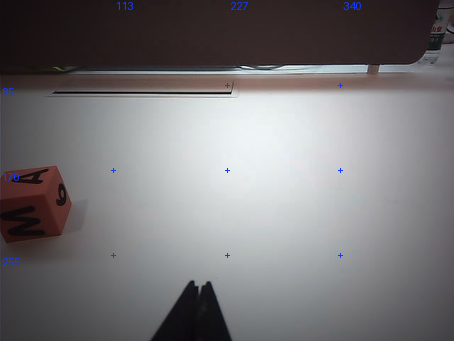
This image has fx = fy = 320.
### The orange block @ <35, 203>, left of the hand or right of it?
Left.

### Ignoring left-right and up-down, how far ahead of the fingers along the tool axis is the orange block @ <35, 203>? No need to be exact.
6 in.

